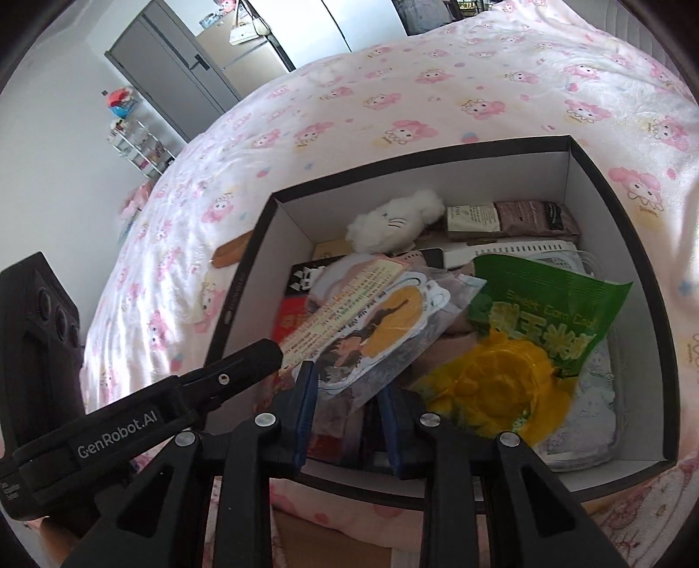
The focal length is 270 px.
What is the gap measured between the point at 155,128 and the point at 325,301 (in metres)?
2.986

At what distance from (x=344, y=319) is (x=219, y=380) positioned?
3.19 inches

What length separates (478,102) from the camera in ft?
1.102

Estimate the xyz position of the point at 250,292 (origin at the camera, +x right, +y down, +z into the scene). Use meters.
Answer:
(-0.084, -0.006, 0.230)

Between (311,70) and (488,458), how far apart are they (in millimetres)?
1099

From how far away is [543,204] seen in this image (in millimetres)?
188

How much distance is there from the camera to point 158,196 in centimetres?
78.2

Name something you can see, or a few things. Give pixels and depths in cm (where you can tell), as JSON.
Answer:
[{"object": "box", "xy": [608, 194]}, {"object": "comb", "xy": [230, 254], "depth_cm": 39.0}]

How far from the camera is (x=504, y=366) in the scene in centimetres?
10.7

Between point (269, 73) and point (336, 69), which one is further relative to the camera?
point (269, 73)

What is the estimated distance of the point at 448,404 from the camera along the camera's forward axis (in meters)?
0.122

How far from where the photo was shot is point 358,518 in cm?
17.2

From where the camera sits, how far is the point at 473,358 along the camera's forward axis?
0.406 feet

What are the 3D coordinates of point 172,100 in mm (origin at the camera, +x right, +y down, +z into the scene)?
(-1716, -1976, 1707)

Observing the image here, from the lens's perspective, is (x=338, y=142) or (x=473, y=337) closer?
(x=473, y=337)

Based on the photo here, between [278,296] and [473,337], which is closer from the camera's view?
[473,337]

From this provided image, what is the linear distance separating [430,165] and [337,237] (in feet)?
0.457

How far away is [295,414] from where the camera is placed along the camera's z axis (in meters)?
0.084
